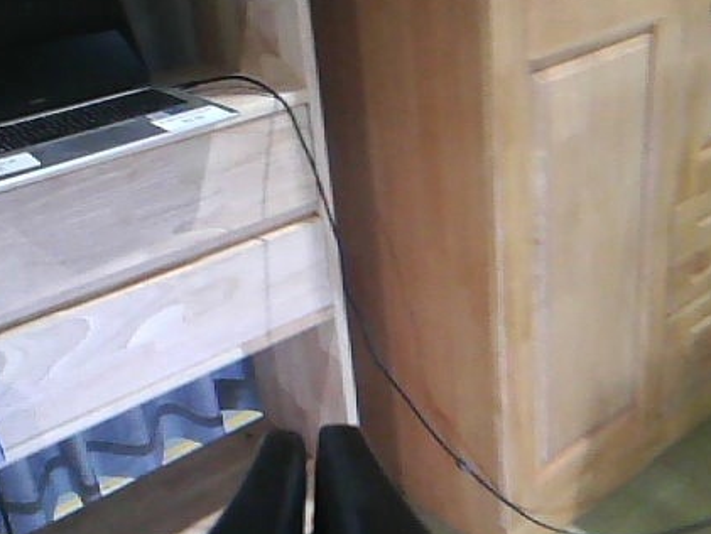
Question: Which of the two, the spot at [269, 164] or the spot at [578, 321], is further from the camera?
Answer: spot at [578, 321]

Question: Need to know if the spot at [640, 171] is further from the camera than the spot at [134, 394]. True or false?
Answer: True

Question: From this vantage point, how far off is the spot at [396, 88]? I need it in cm. Number only.
Answer: 112.4

Question: Quick one: depth of the spot at [355, 203]? I need it in cm. Number only.
Answer: 128.6

